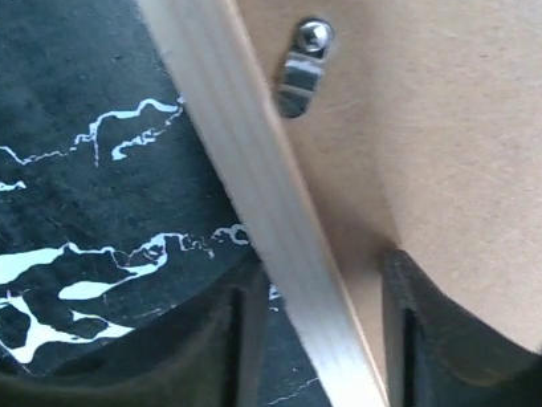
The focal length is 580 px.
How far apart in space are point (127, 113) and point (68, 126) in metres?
0.01

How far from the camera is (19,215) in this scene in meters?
0.16

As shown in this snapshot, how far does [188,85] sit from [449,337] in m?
0.07

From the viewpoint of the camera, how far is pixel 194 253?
0.536 feet

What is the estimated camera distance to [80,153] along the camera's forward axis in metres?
0.15

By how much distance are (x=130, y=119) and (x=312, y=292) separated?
60mm

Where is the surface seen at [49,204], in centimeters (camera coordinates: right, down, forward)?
(-5.5, 0.0, 15.5)

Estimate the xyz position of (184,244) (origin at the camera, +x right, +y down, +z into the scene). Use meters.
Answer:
(-0.023, 0.011, 0.161)

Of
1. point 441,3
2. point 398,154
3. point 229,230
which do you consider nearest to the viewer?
point 441,3

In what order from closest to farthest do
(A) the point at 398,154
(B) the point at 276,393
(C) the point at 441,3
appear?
(C) the point at 441,3
(A) the point at 398,154
(B) the point at 276,393

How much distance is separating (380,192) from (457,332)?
0.181 feet

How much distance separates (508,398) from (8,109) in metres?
0.13

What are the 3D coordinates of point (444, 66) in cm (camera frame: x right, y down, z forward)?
(3.6, -2.9, 11.6)

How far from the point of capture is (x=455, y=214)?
0.14 m

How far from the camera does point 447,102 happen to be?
0.12 m

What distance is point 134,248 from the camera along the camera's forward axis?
163 mm

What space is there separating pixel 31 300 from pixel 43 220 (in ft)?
0.10

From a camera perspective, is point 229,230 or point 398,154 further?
point 229,230

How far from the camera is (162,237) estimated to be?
0.16 metres

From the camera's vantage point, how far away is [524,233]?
13.9 centimetres

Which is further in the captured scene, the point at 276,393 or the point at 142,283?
the point at 276,393

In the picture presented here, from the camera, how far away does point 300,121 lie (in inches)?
4.96

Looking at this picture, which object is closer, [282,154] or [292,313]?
[282,154]
